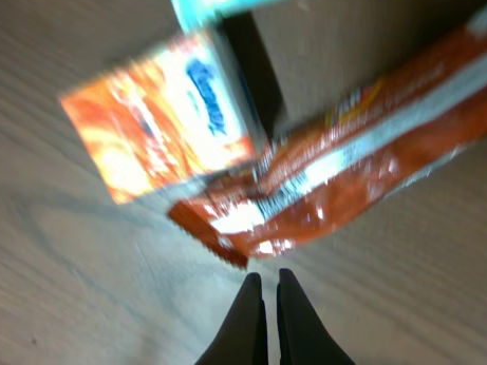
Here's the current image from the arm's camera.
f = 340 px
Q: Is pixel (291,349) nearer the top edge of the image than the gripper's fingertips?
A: No
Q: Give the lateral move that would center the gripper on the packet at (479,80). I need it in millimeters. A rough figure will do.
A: Right: 83 millimetres
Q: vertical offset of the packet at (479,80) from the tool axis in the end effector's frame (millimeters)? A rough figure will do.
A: Up: 50 millimetres
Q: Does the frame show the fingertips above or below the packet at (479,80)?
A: Below
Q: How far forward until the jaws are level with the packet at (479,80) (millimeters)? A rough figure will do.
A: 62 millimetres
